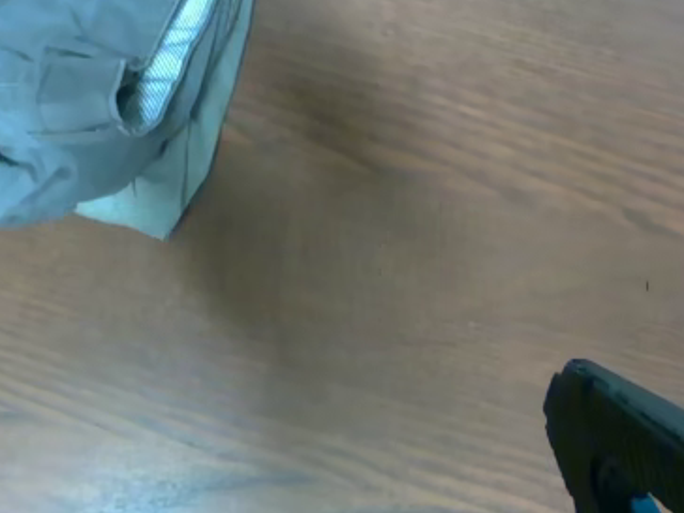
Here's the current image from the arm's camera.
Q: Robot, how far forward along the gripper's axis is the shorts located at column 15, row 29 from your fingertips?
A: Approx. 25 cm.
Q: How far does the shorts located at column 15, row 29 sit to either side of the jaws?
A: Probably 13 cm to the left.
